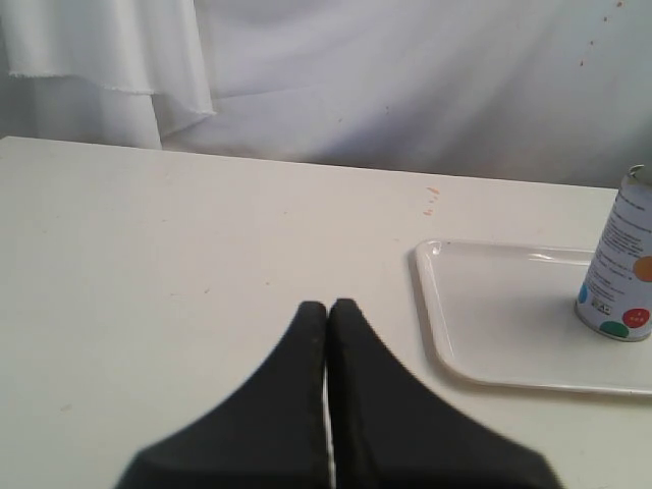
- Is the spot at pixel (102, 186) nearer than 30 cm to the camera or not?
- No.
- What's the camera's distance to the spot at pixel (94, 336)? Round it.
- 39 cm.
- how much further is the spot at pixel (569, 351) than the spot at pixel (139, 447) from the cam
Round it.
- 9 cm.
